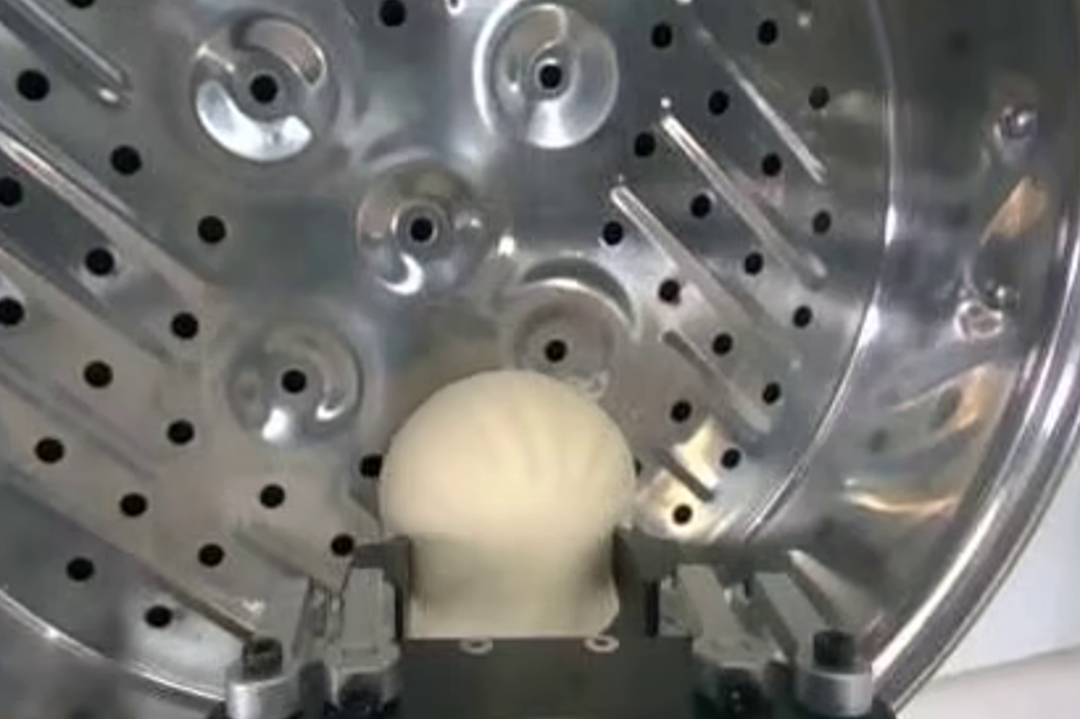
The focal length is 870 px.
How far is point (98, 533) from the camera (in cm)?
22.1
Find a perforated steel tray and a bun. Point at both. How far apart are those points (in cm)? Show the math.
Perforated steel tray: at (159, 256), depth ≈ 20.8 cm
Bun: at (504, 475), depth ≈ 22.3 cm
Offset in the image plane ≈ 9.9 cm
Depth offset = 22.3 - 20.8 = 1.5 cm
Straight-line distance = √(offset in the image plane² + depth offset²) = √(9.9² + 1.5²) = 10.0 cm
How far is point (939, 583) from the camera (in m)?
0.209
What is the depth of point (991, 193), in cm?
22.0
